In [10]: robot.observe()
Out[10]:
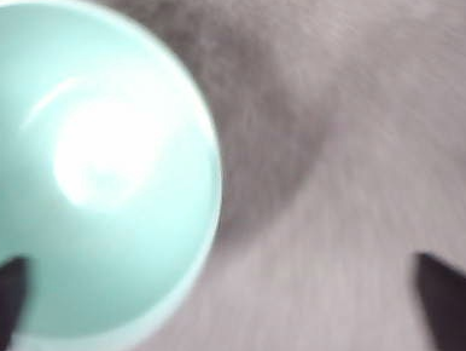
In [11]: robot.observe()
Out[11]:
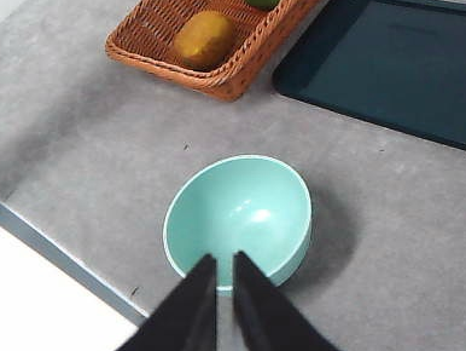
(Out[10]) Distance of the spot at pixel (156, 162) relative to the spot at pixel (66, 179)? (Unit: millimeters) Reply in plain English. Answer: Around 39 millimeters.
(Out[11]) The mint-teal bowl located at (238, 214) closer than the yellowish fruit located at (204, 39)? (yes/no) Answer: yes
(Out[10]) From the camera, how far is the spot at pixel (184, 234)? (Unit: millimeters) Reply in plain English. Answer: Close to 211 millimeters.
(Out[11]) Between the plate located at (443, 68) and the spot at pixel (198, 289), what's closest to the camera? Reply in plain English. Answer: That's the spot at pixel (198, 289).
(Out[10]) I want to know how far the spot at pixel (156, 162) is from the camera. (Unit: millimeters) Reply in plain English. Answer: The camera is 222 millimeters from the spot at pixel (156, 162).
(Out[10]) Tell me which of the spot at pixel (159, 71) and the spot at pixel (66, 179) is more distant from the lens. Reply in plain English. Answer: The spot at pixel (66, 179) is deeper.
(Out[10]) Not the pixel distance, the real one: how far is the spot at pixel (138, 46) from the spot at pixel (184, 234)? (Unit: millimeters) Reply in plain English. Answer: Looks like 73 millimeters.
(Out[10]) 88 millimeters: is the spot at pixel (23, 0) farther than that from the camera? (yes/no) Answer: yes
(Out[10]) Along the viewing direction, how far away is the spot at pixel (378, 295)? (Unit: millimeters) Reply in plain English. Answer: The depth is 221 millimeters.
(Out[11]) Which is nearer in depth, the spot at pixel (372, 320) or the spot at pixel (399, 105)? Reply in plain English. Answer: The spot at pixel (372, 320) is closer to the camera.
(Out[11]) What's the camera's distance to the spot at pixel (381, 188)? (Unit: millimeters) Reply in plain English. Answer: Close to 459 millimeters.
